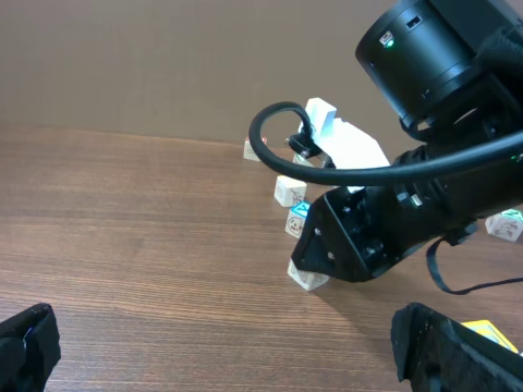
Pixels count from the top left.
How far left or right of the fingertips is the pale cube located at (x=290, y=188)? A rough figure will do.
right 3 in
Work out how far the pale cube located at (x=290, y=188) is from the camera's viewpoint. A rough figure will do.
around 18 in
